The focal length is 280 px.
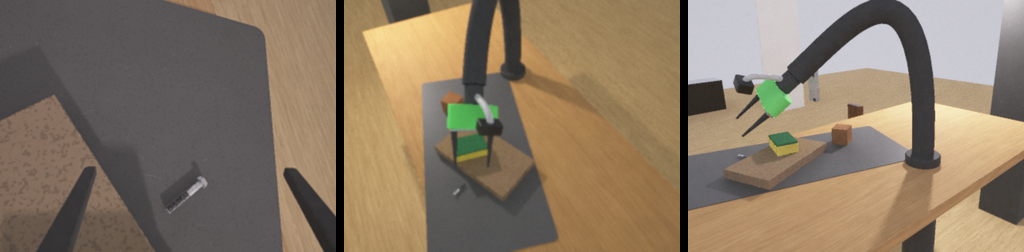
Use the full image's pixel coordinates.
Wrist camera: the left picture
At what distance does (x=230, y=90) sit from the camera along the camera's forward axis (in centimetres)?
25.2

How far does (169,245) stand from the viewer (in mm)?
199

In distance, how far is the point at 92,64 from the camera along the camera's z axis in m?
0.212

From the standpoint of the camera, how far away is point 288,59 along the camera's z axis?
4.104 ft

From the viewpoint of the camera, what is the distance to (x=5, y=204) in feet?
0.494

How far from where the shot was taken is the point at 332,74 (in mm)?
1324

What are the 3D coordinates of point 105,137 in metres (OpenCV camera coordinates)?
(-0.045, 0.008, 0.202)

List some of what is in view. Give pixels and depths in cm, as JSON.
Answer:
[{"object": "bolt", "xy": [187, 194], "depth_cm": 20.7}]

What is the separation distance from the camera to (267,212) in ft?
0.768

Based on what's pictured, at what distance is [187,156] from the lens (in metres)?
0.221
